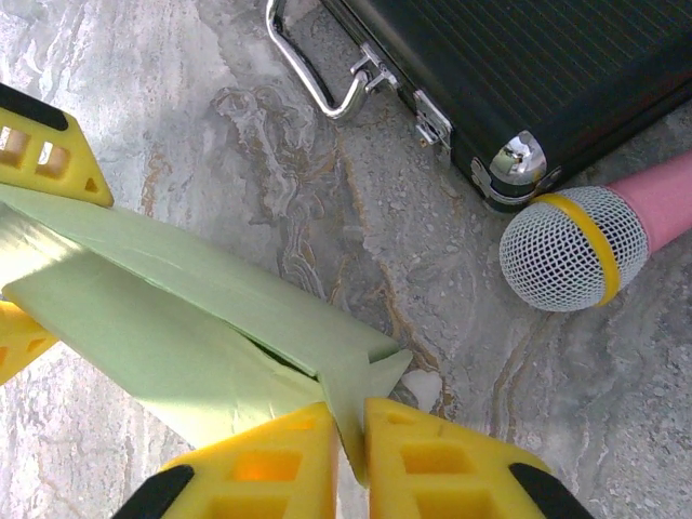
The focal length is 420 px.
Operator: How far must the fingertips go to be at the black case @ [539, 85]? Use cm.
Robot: 14.3 centimetres
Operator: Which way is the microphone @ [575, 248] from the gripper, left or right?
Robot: right
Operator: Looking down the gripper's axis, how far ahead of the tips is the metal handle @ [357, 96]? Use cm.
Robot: 17.5 centimetres
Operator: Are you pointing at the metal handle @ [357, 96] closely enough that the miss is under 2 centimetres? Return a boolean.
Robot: false
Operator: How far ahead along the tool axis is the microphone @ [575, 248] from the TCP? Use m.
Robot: 0.076 metres
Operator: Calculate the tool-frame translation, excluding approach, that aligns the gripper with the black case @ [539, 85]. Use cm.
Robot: 7.3 centimetres to the right / 6.4 centimetres up
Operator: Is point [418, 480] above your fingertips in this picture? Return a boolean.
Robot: false
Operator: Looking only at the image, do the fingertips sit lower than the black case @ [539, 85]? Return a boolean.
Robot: true
